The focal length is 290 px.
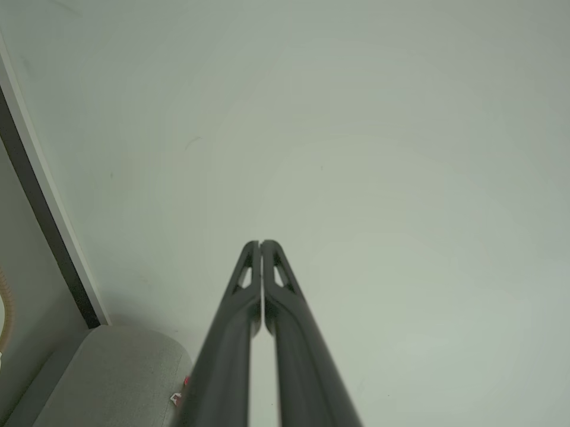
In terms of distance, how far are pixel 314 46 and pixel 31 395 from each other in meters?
0.83

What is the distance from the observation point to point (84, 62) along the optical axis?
45.1 centimetres

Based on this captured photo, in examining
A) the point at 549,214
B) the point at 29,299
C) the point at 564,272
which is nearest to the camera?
the point at 29,299

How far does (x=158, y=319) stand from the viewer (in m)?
0.77

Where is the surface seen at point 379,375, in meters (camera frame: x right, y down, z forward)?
(0.304, 0.521, 0.933)

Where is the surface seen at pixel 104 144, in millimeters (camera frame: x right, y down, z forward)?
(-342, -133, 520)

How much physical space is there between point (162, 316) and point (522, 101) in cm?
92.1

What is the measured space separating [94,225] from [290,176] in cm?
44.9

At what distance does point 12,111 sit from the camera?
1.524 feet

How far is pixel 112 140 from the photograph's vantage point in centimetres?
51.8

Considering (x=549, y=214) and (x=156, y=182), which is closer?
(x=156, y=182)

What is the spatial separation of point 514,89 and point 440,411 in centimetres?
109.3

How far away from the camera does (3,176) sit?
49.8 cm

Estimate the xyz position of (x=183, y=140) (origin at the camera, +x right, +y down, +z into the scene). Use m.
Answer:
(-0.188, -0.137, 0.529)

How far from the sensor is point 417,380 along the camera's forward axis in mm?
952

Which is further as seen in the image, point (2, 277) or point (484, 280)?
point (484, 280)

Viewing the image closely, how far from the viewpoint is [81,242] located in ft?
2.06

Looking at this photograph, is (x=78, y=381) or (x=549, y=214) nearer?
(x=78, y=381)

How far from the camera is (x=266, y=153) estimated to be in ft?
1.82

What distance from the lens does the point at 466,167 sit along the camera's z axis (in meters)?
0.59

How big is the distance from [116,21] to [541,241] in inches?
36.84

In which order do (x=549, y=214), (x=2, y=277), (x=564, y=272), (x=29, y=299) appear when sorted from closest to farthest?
(x=2, y=277) < (x=29, y=299) < (x=549, y=214) < (x=564, y=272)

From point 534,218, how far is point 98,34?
0.90 m
